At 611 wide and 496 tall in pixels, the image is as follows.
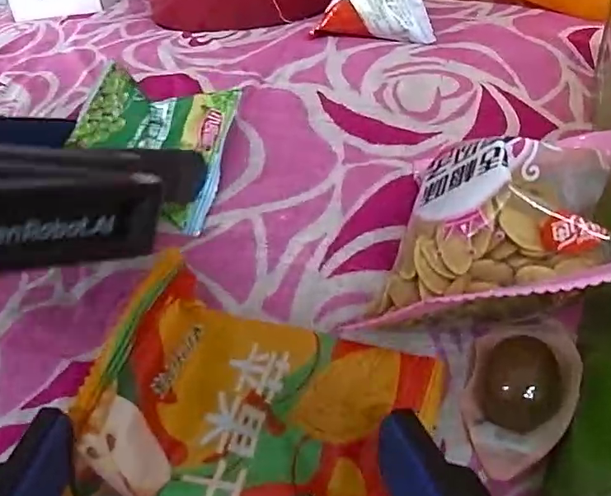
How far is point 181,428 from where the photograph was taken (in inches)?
4.75

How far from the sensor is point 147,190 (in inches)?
4.50

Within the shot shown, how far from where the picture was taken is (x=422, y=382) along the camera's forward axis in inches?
5.10

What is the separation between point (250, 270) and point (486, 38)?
18.6cm

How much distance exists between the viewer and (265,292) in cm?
15.9

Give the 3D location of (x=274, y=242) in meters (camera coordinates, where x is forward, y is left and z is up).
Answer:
(0.171, 0.011, 0.002)

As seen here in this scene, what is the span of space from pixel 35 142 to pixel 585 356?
0.21m

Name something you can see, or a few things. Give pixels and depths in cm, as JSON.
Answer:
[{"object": "round brown sweet", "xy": [523, 390], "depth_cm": 12.9}, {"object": "orange snack bag", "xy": [246, 427], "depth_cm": 12.2}, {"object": "pink seed packet", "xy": [502, 237], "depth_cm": 11.9}]

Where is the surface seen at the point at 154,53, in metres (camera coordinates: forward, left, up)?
(0.259, 0.080, 0.110)

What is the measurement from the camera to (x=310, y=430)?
12.3cm

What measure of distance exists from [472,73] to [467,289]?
145mm

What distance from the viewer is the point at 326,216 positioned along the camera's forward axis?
17.8 centimetres

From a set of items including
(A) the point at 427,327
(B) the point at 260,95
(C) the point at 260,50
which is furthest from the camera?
(C) the point at 260,50

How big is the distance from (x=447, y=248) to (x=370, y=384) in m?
0.04

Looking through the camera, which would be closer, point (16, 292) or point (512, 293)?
point (512, 293)

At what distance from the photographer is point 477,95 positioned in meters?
0.22

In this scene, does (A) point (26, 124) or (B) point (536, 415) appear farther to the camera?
(A) point (26, 124)

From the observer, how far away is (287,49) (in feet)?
0.82
